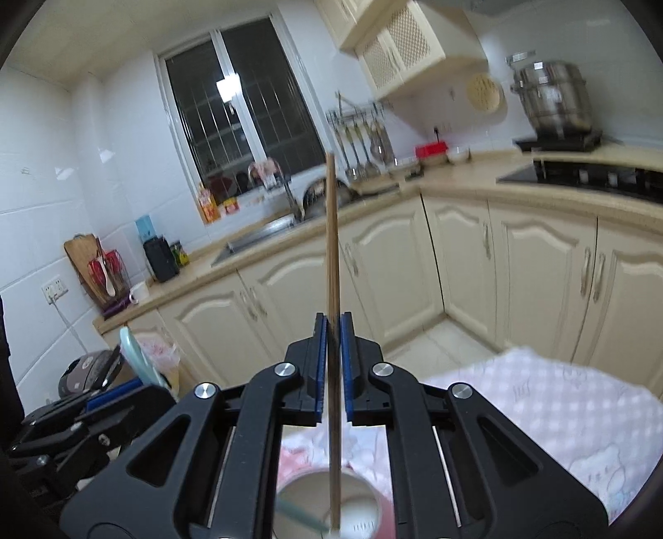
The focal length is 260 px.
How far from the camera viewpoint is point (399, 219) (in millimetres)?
1100

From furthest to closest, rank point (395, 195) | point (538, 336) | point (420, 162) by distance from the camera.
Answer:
point (420, 162)
point (395, 195)
point (538, 336)

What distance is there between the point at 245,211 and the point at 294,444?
1.420 meters

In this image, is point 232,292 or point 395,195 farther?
point 395,195

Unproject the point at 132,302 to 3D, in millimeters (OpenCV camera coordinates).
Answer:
(-959, 227, 930)

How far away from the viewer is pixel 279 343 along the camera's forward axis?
109.7cm

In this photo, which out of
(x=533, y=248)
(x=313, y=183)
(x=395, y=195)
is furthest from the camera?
(x=313, y=183)

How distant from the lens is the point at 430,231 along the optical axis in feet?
3.768

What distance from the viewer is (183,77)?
1203 mm

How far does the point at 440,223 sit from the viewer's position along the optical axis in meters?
1.041

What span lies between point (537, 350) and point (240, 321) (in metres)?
1.196

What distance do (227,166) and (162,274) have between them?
0.778 meters

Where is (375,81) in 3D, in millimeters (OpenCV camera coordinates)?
(270, -1125, 1362)

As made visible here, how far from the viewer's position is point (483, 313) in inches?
38.16

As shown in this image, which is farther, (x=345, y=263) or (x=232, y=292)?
(x=345, y=263)

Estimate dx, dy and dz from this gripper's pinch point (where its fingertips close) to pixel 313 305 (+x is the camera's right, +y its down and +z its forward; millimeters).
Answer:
(-90, 180, 960)

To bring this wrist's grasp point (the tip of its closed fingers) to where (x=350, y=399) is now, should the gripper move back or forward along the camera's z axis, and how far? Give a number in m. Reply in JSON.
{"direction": "back", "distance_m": 0.062}

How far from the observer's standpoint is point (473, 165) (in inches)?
44.93

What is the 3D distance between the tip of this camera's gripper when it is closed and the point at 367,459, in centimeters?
20.7

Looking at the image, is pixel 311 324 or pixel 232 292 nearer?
pixel 232 292

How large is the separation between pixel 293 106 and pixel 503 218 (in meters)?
1.405

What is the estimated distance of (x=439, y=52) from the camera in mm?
789

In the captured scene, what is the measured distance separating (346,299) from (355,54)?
63.05 inches

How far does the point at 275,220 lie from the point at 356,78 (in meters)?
1.102

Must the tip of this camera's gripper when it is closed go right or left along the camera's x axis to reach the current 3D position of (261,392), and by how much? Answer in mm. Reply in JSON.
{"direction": "left", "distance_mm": 22}

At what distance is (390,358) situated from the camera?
1.238 meters

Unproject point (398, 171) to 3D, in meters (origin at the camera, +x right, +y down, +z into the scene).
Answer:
(0.399, -0.521, 1.499)
